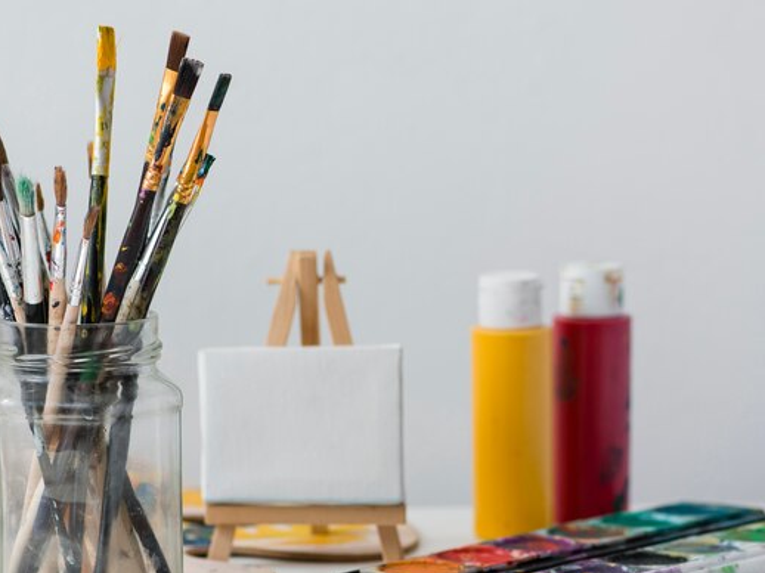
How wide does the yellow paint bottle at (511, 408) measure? Approx. 4.0 centimetres.
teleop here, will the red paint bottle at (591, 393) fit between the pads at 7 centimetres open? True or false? True.
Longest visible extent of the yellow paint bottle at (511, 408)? Approx. 13.6 centimetres.
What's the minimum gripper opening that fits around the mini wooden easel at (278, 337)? Approx. 9.7 centimetres.
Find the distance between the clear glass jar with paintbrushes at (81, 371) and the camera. Approx. 98.7 centimetres.
